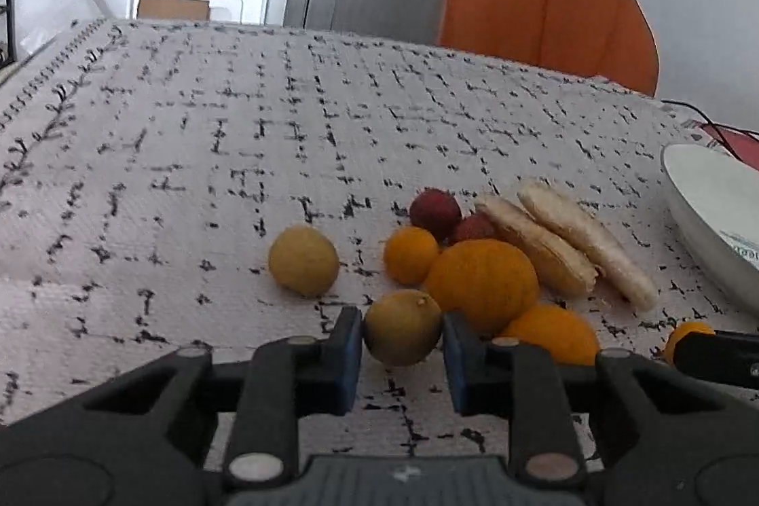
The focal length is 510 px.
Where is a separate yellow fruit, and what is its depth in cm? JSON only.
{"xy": [303, 261], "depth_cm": 18.5}
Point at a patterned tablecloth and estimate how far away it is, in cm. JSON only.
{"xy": [173, 154], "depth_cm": 24.1}
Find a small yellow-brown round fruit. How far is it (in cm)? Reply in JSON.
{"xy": [404, 324], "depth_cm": 13.6}
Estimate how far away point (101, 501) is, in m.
0.05
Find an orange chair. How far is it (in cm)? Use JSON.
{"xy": [546, 11], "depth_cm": 83.2}
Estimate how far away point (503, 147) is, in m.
0.34
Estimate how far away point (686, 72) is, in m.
1.11
